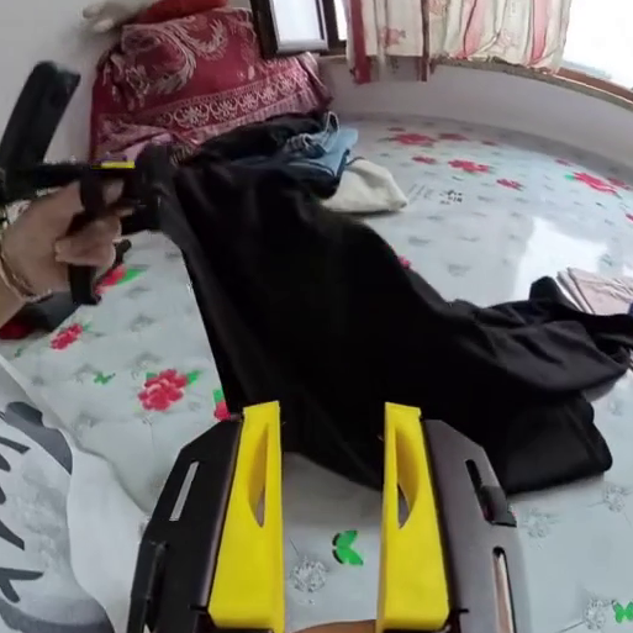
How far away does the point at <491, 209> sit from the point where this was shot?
Approximately 933 millimetres.
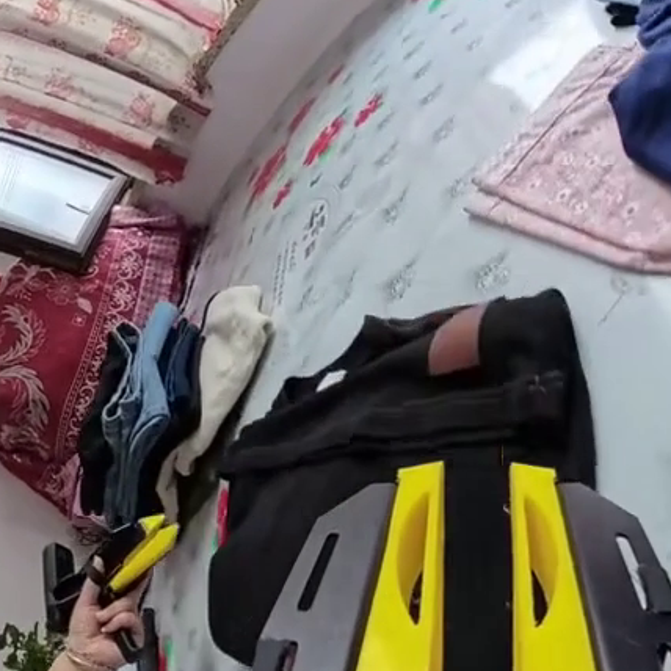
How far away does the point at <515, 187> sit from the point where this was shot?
Approximately 390 millimetres.
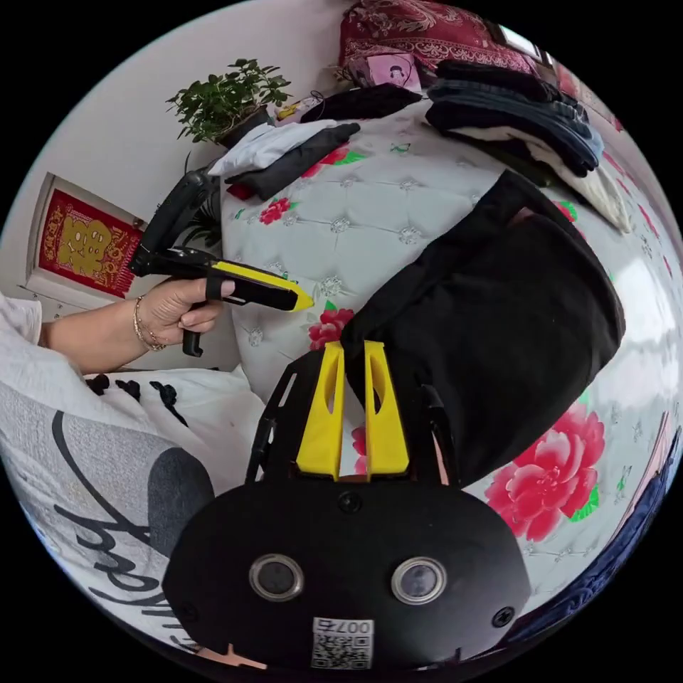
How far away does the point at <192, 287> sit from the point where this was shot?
Approximately 146 millimetres.
